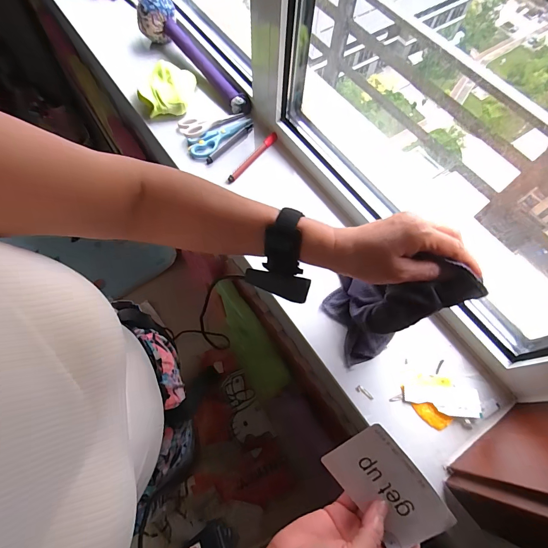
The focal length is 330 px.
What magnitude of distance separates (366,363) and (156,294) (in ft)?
3.82

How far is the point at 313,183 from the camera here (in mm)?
611

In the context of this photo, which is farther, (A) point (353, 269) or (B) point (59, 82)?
(B) point (59, 82)

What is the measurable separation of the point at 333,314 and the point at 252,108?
42.2 centimetres

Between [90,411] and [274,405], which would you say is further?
[274,405]

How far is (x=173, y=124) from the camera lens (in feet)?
1.99

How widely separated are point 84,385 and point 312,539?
0.25m

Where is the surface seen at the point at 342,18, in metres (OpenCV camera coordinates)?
(0.260, -0.972, 1.244)

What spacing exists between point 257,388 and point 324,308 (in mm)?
952

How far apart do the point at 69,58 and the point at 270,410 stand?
1.72 metres

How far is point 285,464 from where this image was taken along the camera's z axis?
122.2cm

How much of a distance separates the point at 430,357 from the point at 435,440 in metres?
0.10

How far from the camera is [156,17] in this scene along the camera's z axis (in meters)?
0.64

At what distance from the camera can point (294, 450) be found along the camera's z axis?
123.7 cm

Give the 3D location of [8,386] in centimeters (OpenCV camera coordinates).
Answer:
(-13.3, 5.6, 16.4)

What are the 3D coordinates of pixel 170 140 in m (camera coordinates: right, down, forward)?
(-0.191, -0.246, 0.604)

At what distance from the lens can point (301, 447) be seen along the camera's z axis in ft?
4.05

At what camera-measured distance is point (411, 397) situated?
1.409ft

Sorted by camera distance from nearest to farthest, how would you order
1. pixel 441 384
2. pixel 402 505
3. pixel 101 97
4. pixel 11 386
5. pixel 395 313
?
pixel 11 386 < pixel 402 505 < pixel 395 313 < pixel 441 384 < pixel 101 97

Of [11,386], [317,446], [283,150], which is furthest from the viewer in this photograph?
[317,446]

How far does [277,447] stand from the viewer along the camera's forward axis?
4.097 ft

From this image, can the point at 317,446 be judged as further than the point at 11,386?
Yes

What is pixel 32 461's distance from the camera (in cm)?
17.4
